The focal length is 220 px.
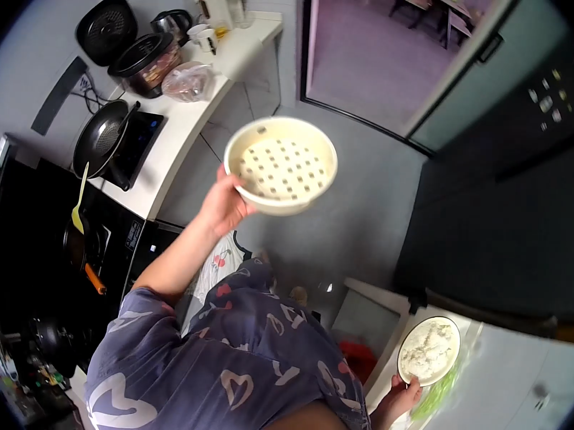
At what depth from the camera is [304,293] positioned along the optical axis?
130.6 centimetres

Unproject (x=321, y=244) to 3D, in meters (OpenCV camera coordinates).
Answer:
(0.223, 0.188, 1.394)

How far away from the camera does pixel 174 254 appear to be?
0.321 m

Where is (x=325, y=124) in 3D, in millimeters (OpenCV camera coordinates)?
(273, -644, 1463)

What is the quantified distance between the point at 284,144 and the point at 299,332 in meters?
0.390

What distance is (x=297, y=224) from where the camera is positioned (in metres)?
1.419

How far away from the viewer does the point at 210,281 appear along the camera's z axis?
1.334 m

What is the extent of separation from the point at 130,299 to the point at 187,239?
0.140 metres

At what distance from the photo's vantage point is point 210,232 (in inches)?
14.02

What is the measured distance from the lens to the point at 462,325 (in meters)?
0.442

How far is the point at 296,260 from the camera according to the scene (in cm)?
141.6

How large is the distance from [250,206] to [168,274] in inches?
7.80

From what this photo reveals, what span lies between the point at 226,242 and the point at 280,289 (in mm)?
493

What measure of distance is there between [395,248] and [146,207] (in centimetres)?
140.0

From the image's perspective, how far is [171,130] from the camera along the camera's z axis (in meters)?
0.668

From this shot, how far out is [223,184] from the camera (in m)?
0.338

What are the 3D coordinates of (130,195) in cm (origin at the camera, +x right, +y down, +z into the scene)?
(-53.5, -7.0, 61.8)
